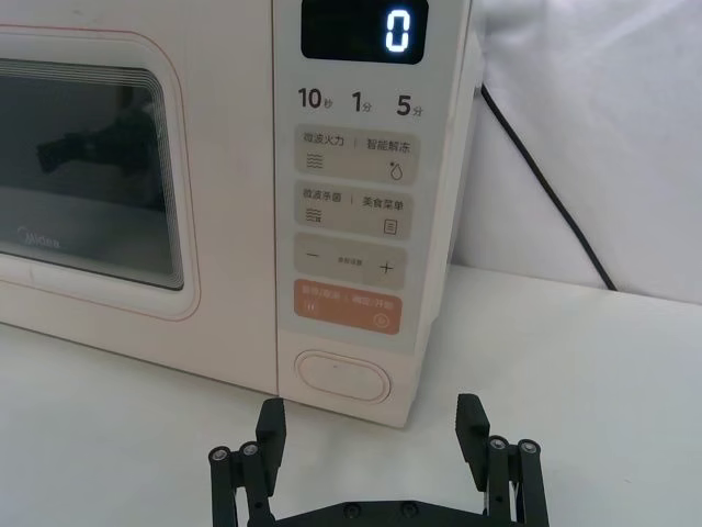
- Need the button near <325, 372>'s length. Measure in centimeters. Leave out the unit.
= 5.8
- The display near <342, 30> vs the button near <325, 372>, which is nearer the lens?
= display
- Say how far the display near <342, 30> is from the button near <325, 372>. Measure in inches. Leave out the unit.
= 7.0
